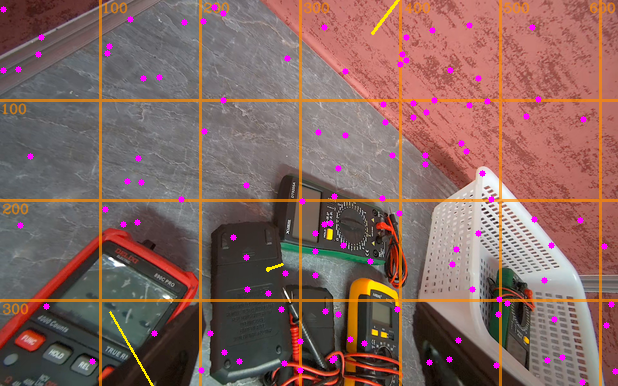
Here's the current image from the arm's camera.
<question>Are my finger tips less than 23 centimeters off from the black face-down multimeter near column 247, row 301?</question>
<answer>Yes.</answer>
